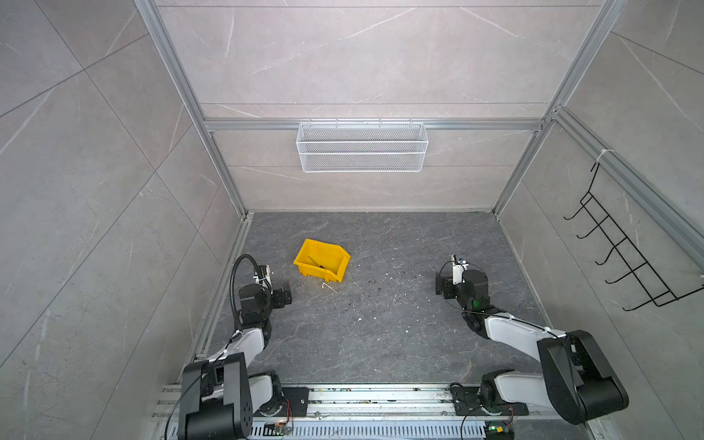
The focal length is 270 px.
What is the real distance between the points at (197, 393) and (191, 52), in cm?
89.1
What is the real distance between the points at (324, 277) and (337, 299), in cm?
9.1
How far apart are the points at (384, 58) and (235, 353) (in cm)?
85.2
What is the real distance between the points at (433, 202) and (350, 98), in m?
0.601
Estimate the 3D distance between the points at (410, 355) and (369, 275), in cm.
31.1
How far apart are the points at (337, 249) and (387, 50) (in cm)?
65.8
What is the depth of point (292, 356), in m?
0.829
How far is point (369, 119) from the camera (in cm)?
92.4
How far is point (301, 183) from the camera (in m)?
1.156
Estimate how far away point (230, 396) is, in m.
0.422
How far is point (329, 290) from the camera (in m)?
0.977
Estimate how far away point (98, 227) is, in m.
0.576
